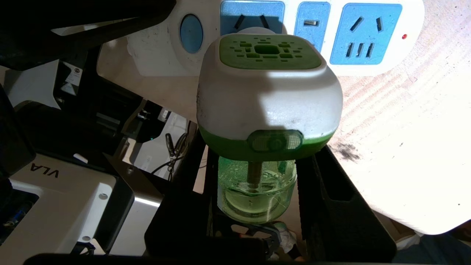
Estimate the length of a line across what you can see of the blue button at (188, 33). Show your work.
Actual span ≈ 1.6 cm
Endpoints: (179, 33), (203, 33)
Apparent span = 203 - 179 = 24 px
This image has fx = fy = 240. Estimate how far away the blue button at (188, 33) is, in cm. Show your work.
Distance from the camera = focal length × actual span / apparent span = 240 × 1.6 / 24 = 16.0 cm
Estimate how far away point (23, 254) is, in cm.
22.3
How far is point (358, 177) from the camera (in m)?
0.259
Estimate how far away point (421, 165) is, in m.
0.255
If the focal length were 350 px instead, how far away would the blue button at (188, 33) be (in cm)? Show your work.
Distance from the camera = focal length × actual span / apparent span = 350 × 1.6 / 24 = 23.3 cm
